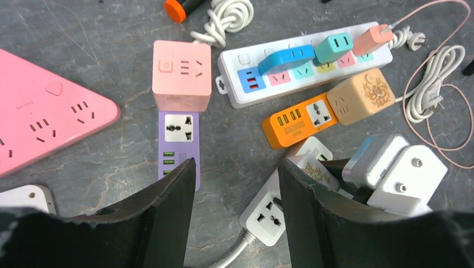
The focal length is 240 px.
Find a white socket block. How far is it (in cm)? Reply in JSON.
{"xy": [307, 76], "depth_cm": 36.1}
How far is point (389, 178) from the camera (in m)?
0.141
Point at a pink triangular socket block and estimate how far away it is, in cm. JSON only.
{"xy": [53, 113], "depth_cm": 25.8}
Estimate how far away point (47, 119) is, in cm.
25.6
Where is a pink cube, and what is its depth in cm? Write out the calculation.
Location: (181, 86)
Opposite edges: (152, 75), (211, 77)
Size in pixels = sqrt((211 - 152)^2 + (77 - 75)^2) = 59 px
Physical size ≈ 5.8 cm
Depth = focal length * physical size / size in pixels = 240 * 5.8 / 59 = 23.6 cm
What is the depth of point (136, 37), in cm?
33.2
